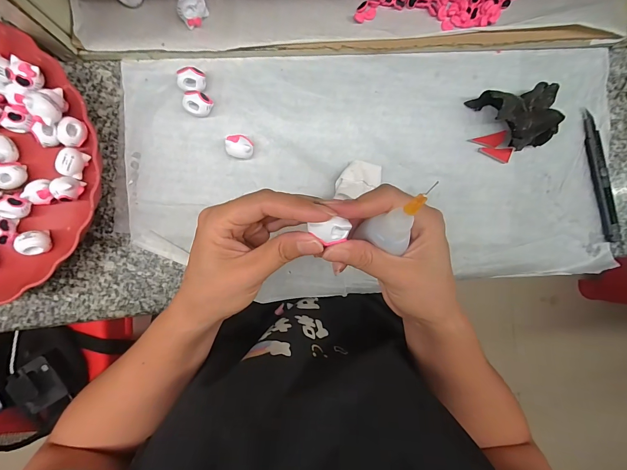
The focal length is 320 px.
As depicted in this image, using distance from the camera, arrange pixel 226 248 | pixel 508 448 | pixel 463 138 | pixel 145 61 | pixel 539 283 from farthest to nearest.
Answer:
1. pixel 539 283
2. pixel 463 138
3. pixel 145 61
4. pixel 508 448
5. pixel 226 248

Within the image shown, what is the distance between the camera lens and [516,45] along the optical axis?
1.091 feet

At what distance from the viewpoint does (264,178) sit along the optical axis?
32.0 cm

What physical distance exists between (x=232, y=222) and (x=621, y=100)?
451 millimetres

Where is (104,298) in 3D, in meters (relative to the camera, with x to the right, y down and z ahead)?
(-0.207, 0.063, 0.318)

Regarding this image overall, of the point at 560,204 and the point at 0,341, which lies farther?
the point at 0,341

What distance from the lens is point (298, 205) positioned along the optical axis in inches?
6.99

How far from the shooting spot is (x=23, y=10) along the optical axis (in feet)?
0.752

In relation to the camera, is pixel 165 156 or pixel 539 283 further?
pixel 539 283

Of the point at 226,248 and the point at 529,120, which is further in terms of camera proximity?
the point at 529,120

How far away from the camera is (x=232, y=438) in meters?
0.184

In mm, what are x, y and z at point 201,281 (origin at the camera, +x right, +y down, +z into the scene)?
(-68, 28, 194)

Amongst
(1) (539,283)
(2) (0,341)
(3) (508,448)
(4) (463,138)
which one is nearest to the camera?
(3) (508,448)

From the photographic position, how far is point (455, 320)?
22.4 cm

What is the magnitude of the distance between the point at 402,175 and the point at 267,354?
217 millimetres

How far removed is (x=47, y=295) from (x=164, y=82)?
0.237 meters

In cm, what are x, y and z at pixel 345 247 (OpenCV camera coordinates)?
(1.9, 0.7, 19.2)

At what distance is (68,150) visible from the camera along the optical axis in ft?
0.941

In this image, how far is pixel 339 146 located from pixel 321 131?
0.078ft

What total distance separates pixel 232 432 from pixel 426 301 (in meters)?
0.142

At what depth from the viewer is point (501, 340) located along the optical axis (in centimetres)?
129.3

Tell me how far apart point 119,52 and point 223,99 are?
0.097 m

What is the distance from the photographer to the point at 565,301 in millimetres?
1237
